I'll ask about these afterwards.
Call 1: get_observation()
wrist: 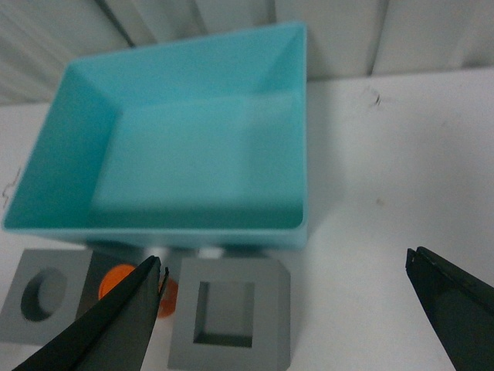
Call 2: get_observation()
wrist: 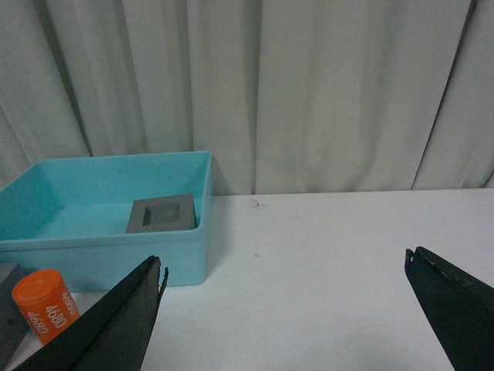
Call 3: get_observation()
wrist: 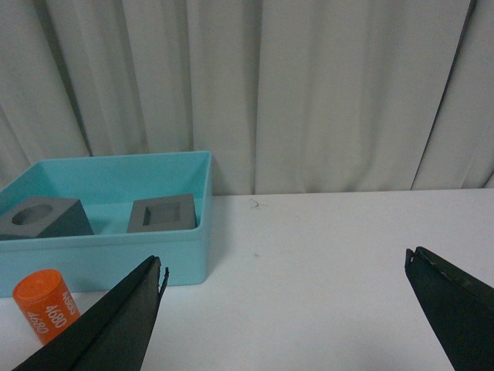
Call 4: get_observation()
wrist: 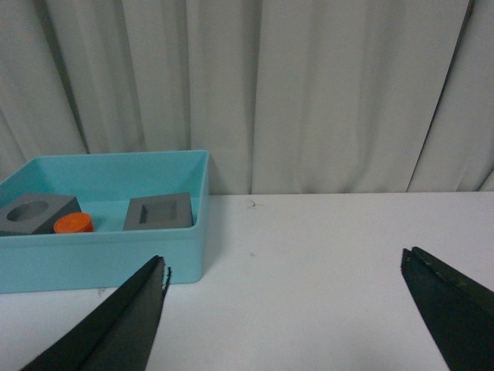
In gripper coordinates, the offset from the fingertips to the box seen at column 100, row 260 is 19.4 cm left, 20.1 cm down and 21.3 cm forward.
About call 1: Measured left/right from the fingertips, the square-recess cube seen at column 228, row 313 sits 2.5 cm left.
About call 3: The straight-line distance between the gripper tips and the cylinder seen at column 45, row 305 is 32.6 cm.
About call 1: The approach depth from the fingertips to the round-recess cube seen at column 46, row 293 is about 14.2 cm.
